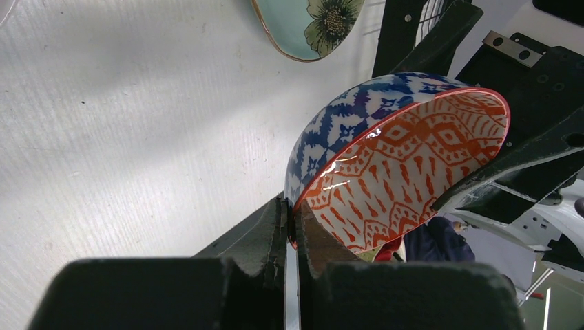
Please identify which of the point at (x=192, y=111) and the patterned bowl at (x=400, y=157) is nearest the camera.
Answer:
The patterned bowl at (x=400, y=157)
Distance from camera to the point at (x=89, y=31): does it exceed 400 millimetres? (yes/no)
Answer:
No
Give the range difference of the point at (x=139, y=252) relative to the point at (x=91, y=122). Answer in millimeters.
Answer:
74 millimetres
Tell me how far into the scene the point at (x=69, y=205) sits, measured from the camera. Answer in millimeters.
Answer:
200 millimetres
What is the depth value of the point at (x=527, y=40) (millimeters)?
Answer:
206 millimetres
